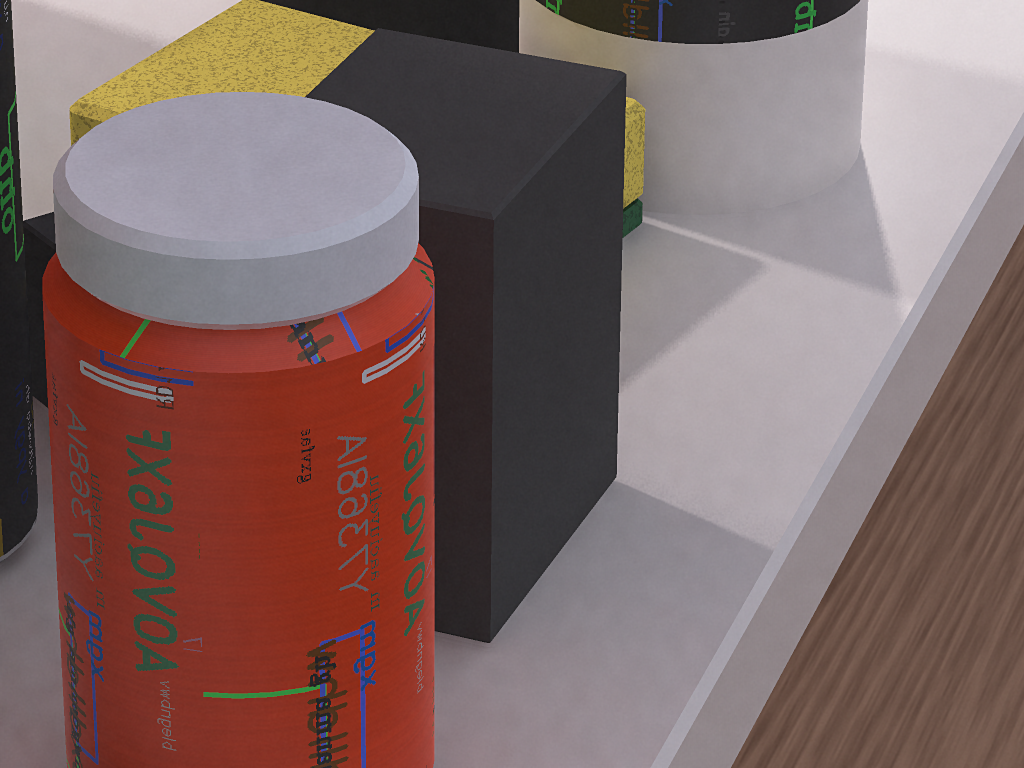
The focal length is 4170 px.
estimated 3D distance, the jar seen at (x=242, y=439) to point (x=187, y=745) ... 0.06 meters
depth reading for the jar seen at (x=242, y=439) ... 0.63 meters
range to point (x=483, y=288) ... 0.71 meters
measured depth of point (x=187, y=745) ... 0.66 meters
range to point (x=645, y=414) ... 0.82 meters
